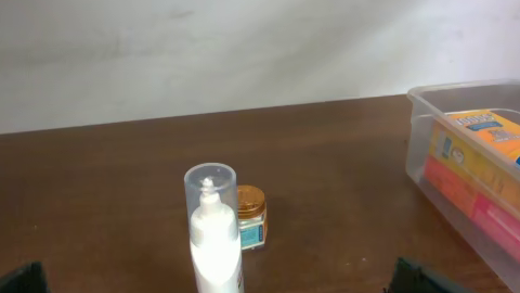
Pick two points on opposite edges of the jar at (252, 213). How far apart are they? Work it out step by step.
Actual size ≈ 5.9 cm
Endpoints: (252, 186), (252, 247)
Apparent size = 247 - 186 = 61 px
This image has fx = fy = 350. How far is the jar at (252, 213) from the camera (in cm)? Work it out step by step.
Distance from the camera = focal length * actual size / apparent size = 350 * 5.9 / 61 = 33.9 cm
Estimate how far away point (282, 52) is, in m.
0.589
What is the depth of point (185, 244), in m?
0.350
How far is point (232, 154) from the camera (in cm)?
49.8
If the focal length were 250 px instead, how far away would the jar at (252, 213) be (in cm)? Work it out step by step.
Distance from the camera = focal length * actual size / apparent size = 250 * 5.9 / 61 = 24.2 cm
